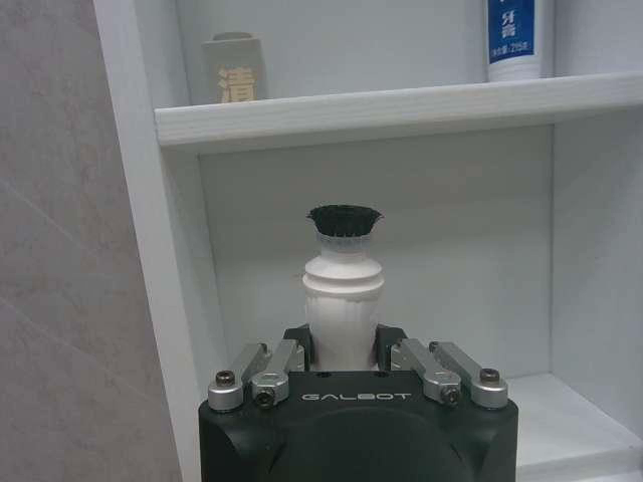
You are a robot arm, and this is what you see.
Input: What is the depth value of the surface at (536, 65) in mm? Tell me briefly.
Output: Close to 230 millimeters.
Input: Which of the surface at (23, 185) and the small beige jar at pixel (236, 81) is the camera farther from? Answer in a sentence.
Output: It would be the surface at (23, 185).
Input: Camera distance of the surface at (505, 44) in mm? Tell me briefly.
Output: Close to 234 millimeters.
